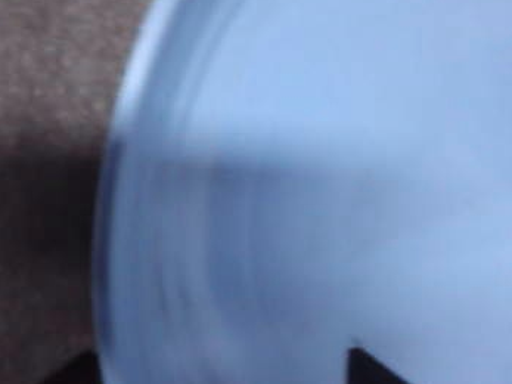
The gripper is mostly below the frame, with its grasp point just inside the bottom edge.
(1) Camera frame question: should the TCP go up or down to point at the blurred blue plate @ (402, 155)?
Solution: up
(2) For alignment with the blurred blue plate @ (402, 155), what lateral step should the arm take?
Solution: 0.039 metres to the right
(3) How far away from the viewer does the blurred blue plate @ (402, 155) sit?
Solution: approx. 0.147 metres
